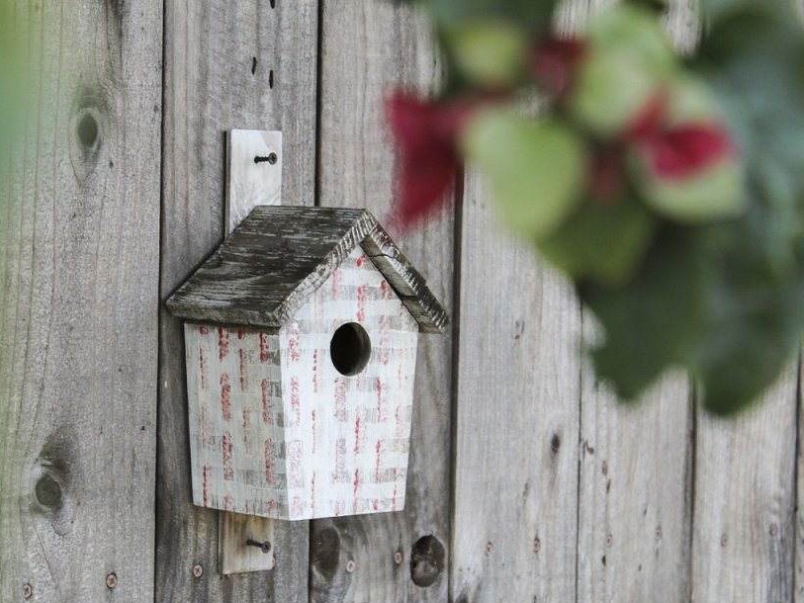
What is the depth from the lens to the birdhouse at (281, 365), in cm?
318.9
